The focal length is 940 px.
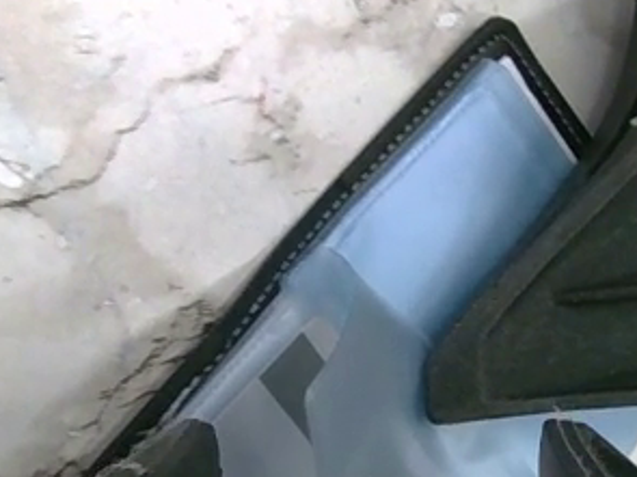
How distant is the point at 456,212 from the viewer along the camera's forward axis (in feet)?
0.679

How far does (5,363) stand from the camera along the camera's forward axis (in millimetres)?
166

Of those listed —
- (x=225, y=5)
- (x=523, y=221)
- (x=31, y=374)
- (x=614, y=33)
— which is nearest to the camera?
(x=31, y=374)

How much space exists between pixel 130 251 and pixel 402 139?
0.064m

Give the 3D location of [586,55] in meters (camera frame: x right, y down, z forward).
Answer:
(0.068, -0.047, 0.236)

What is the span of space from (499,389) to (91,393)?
81mm

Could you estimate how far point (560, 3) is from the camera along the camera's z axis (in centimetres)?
23.2

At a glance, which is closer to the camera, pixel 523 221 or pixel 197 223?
pixel 197 223

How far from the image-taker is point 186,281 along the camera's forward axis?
0.182 metres

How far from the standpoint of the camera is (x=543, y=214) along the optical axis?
214 millimetres

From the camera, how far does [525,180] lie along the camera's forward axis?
0.216 metres

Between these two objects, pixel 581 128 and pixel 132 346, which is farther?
pixel 581 128

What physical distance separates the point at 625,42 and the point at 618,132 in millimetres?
49

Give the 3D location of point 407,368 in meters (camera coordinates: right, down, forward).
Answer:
(0.019, 0.028, 0.198)

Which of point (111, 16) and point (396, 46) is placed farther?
point (396, 46)

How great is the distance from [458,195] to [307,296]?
0.143 feet

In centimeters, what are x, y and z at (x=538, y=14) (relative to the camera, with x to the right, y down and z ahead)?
(5.4, -5.5, 22.9)

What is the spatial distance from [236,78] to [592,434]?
0.100m

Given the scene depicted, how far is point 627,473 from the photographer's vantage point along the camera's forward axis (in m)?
0.112

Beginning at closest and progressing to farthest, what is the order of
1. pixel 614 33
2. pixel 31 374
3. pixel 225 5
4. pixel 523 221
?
pixel 31 374, pixel 225 5, pixel 523 221, pixel 614 33

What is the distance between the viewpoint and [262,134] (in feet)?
0.627

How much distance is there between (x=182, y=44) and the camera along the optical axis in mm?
184

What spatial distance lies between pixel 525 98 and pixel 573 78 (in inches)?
0.94
